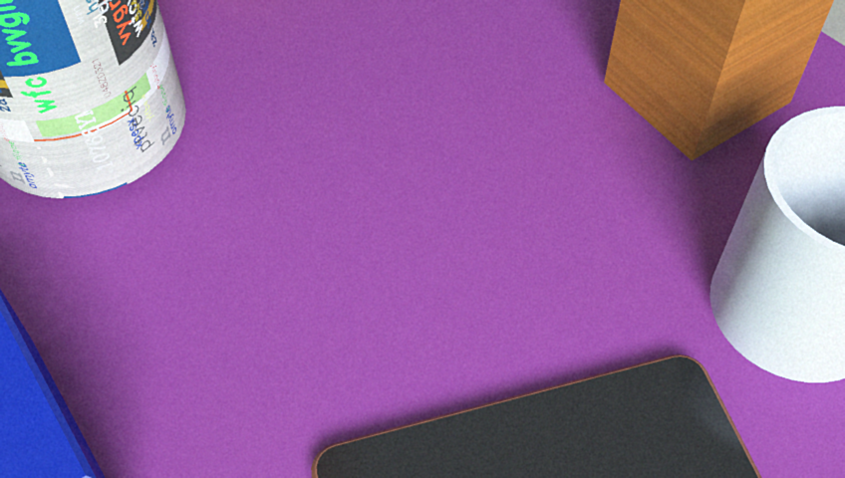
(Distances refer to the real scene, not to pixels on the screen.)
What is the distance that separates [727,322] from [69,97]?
25.9cm

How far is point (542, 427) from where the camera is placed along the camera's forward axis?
1.138ft

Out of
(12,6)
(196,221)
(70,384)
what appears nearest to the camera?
(12,6)

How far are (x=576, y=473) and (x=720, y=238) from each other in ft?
0.414

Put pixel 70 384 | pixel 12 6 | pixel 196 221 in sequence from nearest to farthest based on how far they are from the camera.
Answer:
pixel 12 6, pixel 70 384, pixel 196 221

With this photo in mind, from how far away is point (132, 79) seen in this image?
0.382m

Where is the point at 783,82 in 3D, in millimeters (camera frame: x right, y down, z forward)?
(156, -68, 428)

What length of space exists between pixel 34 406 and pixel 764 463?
24.3 cm

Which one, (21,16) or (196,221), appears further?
(196,221)

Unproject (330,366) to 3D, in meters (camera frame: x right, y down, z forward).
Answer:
(-0.034, 0.048, 0.370)

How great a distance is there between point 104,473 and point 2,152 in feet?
0.450

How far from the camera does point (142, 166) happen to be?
0.415m

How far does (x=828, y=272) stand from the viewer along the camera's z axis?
0.316 metres

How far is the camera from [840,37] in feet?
5.801

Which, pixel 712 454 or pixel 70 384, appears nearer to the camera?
pixel 712 454

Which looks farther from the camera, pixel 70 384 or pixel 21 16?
pixel 70 384

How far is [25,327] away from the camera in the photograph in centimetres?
38.1

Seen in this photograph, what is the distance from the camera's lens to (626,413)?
0.350m

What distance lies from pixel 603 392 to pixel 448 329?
6.3cm

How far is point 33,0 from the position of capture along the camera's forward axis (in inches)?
13.05

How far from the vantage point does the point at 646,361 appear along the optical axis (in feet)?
1.193

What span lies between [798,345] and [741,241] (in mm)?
42

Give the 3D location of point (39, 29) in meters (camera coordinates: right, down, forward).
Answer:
(-0.131, -0.072, 0.341)
